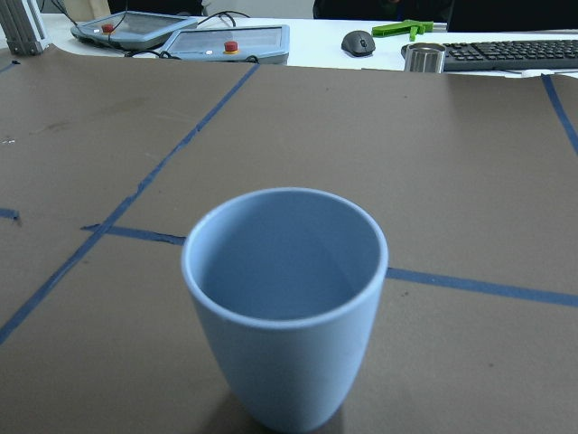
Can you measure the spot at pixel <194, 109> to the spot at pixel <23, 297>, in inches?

12.2 inches.

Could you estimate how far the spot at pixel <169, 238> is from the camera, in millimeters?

333 millimeters.

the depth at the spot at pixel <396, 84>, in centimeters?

56.7 centimeters.

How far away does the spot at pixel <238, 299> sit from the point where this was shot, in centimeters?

20.3 centimeters.

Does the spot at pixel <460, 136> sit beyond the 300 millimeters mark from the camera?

Yes.

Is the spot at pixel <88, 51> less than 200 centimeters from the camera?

Yes.

